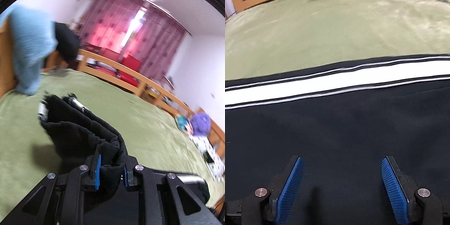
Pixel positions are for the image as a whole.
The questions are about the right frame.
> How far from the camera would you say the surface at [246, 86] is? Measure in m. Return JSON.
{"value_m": 0.28}
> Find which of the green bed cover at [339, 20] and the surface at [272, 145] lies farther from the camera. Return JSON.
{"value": "green bed cover at [339, 20]"}
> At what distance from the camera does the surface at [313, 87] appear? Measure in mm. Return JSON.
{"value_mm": 260}
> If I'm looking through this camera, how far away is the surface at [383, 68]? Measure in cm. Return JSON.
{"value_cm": 25}
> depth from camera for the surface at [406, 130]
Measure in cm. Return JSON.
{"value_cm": 20}
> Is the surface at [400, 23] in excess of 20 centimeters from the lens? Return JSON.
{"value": true}
